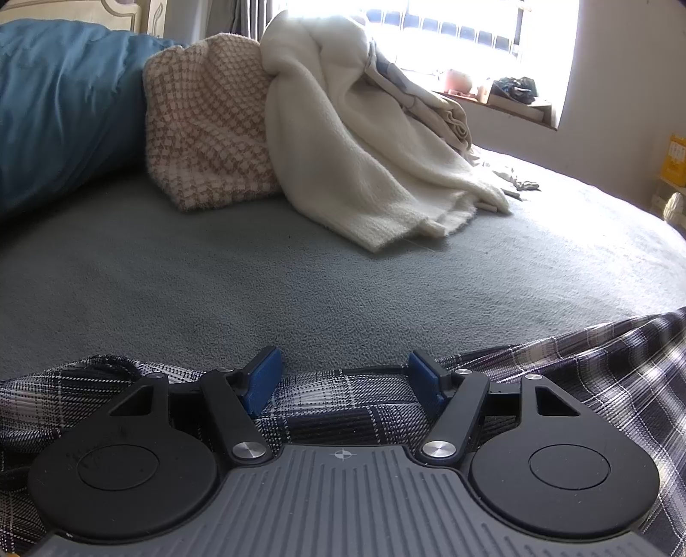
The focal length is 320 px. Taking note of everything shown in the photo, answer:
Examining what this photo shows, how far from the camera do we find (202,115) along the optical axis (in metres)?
0.31

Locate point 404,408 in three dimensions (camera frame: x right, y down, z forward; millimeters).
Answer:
(23, 49, 115)

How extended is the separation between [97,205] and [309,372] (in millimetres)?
294

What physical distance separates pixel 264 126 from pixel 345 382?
0.30m

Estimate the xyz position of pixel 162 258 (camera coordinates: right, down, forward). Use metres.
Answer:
(-0.129, -0.015, 0.201)

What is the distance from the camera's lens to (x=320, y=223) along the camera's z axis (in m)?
0.26

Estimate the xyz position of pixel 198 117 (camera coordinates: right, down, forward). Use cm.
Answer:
(-16.8, -18.8, 30.8)

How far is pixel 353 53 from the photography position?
34.7cm

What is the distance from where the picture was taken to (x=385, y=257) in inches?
9.04

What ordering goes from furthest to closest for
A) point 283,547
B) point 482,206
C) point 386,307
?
point 482,206
point 386,307
point 283,547

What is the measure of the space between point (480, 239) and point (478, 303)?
0.10 meters

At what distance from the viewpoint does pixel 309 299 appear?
0.18m

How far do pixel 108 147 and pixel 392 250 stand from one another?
1.069ft

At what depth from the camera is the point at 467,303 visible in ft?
0.64

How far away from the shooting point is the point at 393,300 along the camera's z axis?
7.55 inches

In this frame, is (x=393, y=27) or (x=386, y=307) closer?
(x=386, y=307)

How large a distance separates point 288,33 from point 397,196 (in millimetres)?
312

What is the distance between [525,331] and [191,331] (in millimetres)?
194

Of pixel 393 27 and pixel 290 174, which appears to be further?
pixel 393 27

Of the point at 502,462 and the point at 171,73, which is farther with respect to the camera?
the point at 171,73

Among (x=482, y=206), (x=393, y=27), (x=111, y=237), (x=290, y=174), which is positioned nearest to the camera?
(x=111, y=237)

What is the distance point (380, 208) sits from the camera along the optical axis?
0.867ft

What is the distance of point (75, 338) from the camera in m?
0.13
